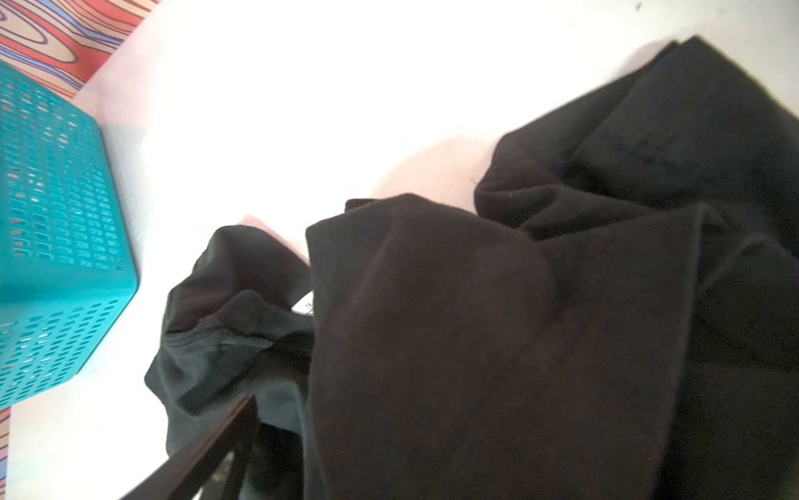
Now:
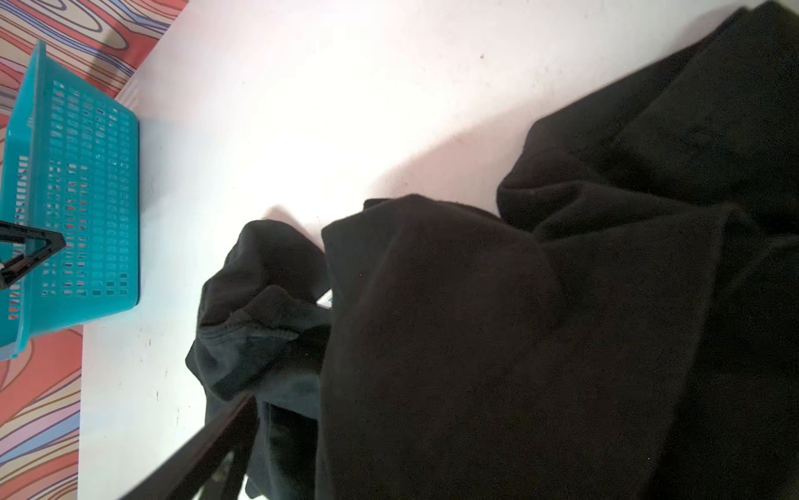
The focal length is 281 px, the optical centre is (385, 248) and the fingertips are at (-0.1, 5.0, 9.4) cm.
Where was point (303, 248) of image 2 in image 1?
[278, 254]
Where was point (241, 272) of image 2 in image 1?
[211, 278]
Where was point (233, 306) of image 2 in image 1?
[202, 312]
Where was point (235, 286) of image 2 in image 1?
[204, 292]
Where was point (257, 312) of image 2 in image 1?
[229, 318]
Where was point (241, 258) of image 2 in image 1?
[211, 264]
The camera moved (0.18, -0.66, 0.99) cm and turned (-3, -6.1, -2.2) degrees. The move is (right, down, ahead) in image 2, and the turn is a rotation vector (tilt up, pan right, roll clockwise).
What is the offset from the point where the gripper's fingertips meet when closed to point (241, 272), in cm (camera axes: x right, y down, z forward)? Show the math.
Same point in image 1: (211, 278)
Lens distortion: small, but non-square pixels can throw off triangulation
Estimated depth: about 20.1 cm
Right of the camera = (x - centre x) * depth / focal length = (241 - 385) * 20.1 / 281 = -10.3 cm
Down from the camera = (y - centre y) * depth / focal length = (272 - 248) * 20.1 / 281 = 1.7 cm
Offset = (right, down, depth) - fingertips = (-10.3, 1.7, 20.1) - (-0.1, 5.0, 9.4) = (-10.2, -3.3, 10.7) cm
Is that point where the fingertips would close? no
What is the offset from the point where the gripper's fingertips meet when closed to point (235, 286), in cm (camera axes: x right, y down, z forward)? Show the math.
Same point in image 1: (204, 292)
Lens distortion: small, but non-square pixels can throw off triangulation
Estimated depth: about 19.7 cm
Right of the camera: about -10.5 cm
Down from the camera: about 2.5 cm
Offset = (right, down, depth) - fingertips = (-10.5, 2.5, 19.7) - (-0.1, 5.0, 9.4) = (-10.4, -2.5, 10.3) cm
Is that point where the fingertips would close? no
